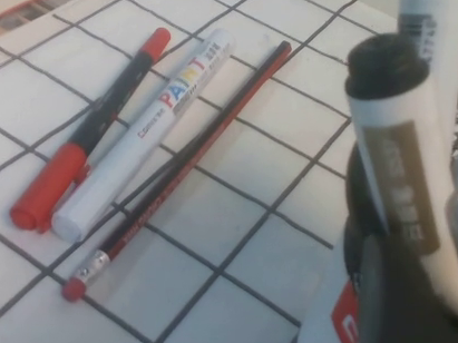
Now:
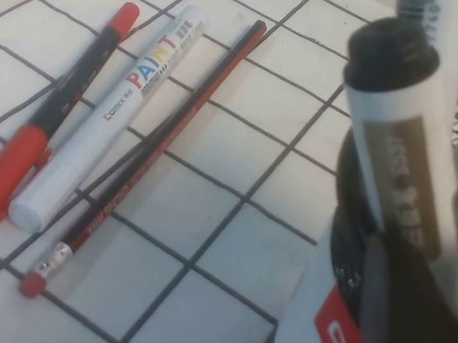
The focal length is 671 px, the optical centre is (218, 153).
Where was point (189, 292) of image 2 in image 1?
[219, 296]
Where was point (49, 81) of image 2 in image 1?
[87, 103]
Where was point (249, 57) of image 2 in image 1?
[274, 76]
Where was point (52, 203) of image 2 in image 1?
[91, 214]
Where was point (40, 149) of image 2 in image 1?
[79, 166]
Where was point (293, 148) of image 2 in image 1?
[317, 162]
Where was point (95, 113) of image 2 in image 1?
[129, 131]
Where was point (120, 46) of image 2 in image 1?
[153, 68]
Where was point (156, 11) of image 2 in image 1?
[186, 35]
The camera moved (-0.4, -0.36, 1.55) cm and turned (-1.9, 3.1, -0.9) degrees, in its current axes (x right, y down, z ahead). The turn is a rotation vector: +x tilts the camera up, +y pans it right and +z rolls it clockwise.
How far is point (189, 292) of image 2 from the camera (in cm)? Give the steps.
Same point in image 1: (219, 296)
Lens distortion: small
With the camera's turn undone = (219, 296) rotated by (1.9, -3.1, 0.9) degrees = (181, 273)
Disparity in y = 273 − 292 = -19 px
Pixels from centre = 273 − 153 = 120 px
Depth = (focal length × move down − pixels from centre × move ahead) ÷ disparity = (671 × (-0.36) − 120 × 1.55) ÷ (-19) = (-241.56 − 186) ÷ (-19) = -427.56 ÷ (-19) = 22.5 cm
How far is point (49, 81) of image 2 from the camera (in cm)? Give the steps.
Same point in image 1: (87, 103)
Lens distortion: small
With the camera's turn undone = (87, 103) rotated by (1.9, -3.1, 0.9) degrees = (49, 77)
Disparity in y = 77 − 81 = -4 px, too small to triangulate
Depth by eye ≈ 28.6 cm
